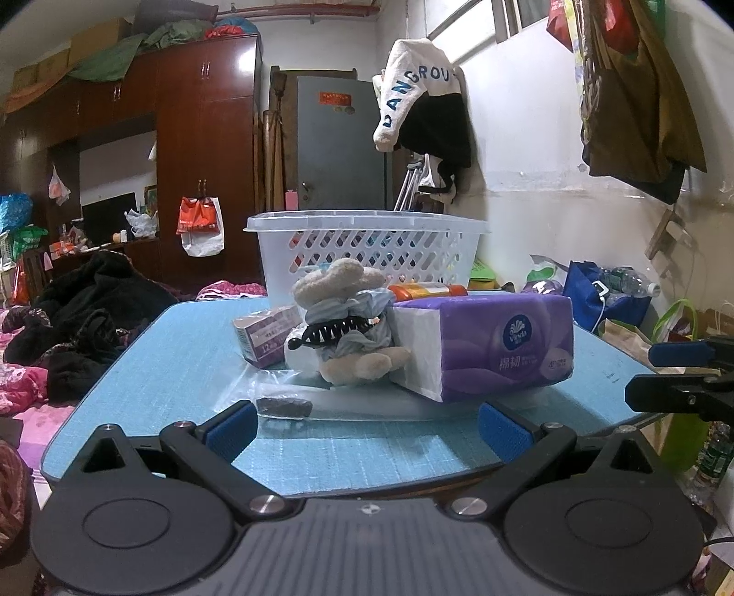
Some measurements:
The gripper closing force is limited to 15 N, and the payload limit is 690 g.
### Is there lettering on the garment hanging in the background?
Yes, there is.

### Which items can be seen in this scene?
A plush toy, a purple package, a small carton, a plastic basket, a blue table, a wardrobe, a door, bags and clothing are in view.

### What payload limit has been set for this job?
690 g

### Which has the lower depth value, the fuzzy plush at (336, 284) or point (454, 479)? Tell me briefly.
Point (454, 479) is closest.

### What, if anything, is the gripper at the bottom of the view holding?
Nothing; its jaws are empty.

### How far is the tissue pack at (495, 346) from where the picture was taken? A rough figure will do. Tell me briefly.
It's roughly 21 centimetres from the lens.

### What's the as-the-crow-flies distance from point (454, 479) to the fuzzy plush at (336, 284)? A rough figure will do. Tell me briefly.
It comes to 15 centimetres.

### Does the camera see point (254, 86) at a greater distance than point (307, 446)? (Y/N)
Y

